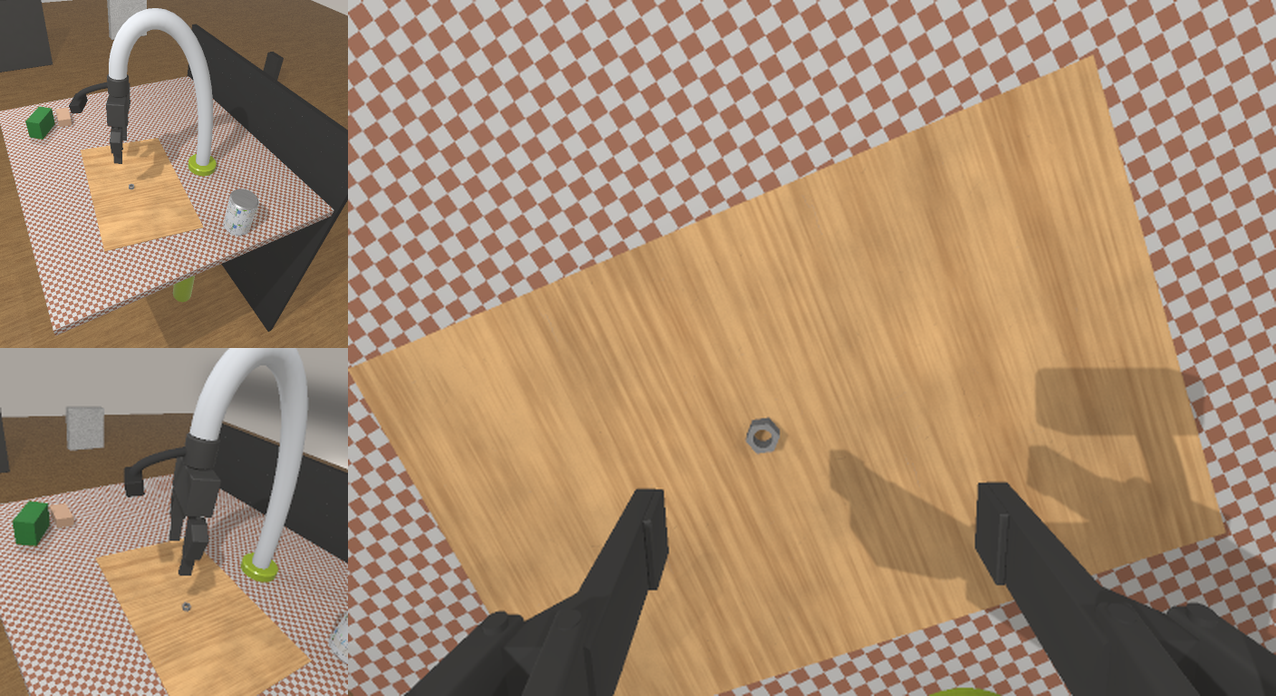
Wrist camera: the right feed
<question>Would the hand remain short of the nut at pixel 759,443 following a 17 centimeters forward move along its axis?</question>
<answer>No.</answer>
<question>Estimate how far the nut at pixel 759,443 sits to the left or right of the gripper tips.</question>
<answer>Left by 2.2 centimeters.</answer>
